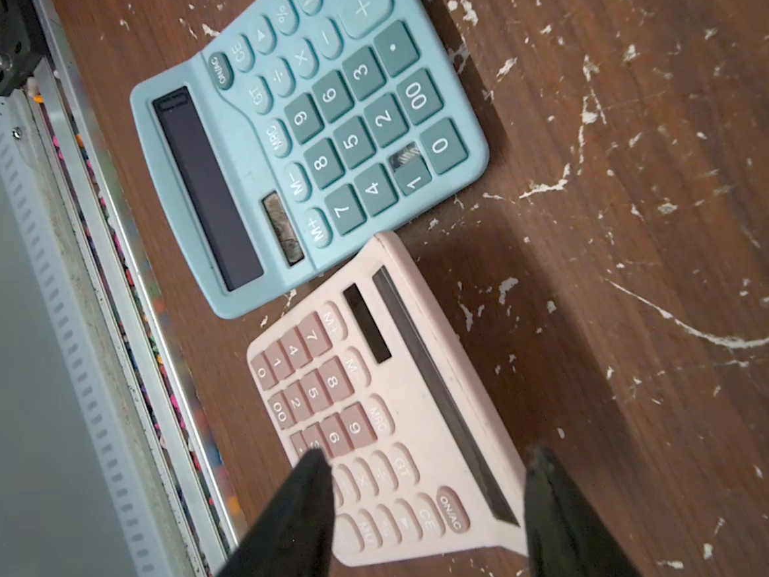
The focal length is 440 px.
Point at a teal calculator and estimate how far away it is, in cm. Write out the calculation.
Position in the image: (312, 132)
Edges: (159, 196), (442, 44)
Apparent size = √((442 − 159)² + (196 − 44)²) = 321 px
Physical size ≈ 14.7 cm
Distance = focal length × physical size ÷ apparent size = 440 × 14.7 ÷ 321 = 20.1 cm
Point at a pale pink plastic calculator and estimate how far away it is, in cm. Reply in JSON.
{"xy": [369, 385], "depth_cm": 19.3}
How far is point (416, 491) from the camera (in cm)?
18.6
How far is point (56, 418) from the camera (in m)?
0.37
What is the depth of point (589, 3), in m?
0.16
